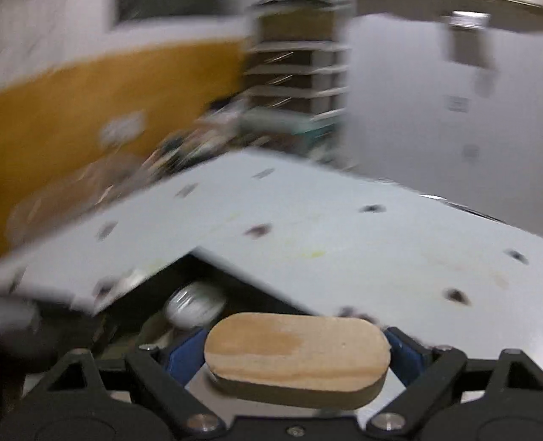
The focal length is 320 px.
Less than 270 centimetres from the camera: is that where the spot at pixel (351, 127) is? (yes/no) Yes
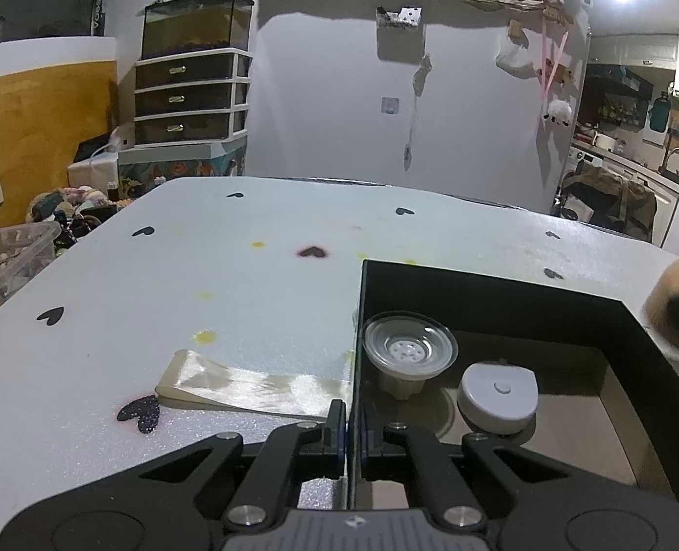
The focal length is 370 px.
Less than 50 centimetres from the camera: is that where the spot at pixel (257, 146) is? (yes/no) No
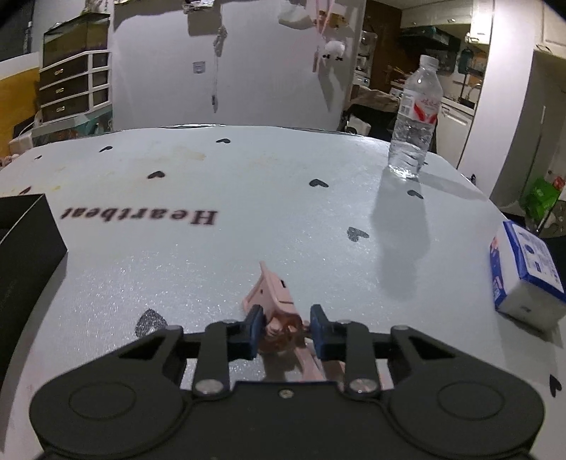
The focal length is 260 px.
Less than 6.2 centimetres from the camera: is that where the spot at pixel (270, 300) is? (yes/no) No
